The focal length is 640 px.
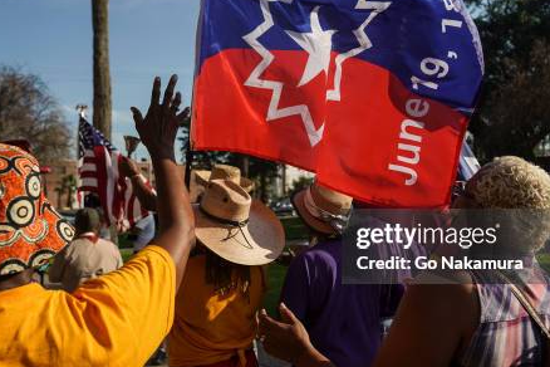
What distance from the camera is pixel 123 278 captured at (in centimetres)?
173

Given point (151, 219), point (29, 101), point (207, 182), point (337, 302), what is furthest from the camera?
point (29, 101)

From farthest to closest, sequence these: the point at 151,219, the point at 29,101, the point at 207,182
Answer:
the point at 29,101, the point at 151,219, the point at 207,182

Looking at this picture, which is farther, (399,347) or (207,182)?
(207,182)

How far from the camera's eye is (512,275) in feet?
7.13

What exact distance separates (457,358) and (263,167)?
181ft

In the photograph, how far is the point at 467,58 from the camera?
3816 mm

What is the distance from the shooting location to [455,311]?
1997mm

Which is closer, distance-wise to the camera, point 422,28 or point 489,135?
point 422,28

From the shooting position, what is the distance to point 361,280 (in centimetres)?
327

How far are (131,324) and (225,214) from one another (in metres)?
1.89

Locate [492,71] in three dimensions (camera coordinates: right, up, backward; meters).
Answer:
(12.03, 6.21, -35.00)

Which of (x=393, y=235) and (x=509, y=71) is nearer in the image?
(x=393, y=235)

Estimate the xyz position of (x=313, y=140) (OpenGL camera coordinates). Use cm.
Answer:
(22, 25, -361)

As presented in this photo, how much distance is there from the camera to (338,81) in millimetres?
3804

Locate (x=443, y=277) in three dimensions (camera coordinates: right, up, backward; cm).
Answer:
(54, -30, -204)

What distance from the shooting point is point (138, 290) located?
1.72 m

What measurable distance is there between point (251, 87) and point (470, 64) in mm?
1334

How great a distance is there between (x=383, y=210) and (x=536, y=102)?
84.8 feet

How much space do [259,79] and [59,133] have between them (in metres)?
44.1

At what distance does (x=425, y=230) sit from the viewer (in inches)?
149

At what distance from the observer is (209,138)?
345 cm

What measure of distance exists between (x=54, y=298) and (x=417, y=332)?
3.55 feet
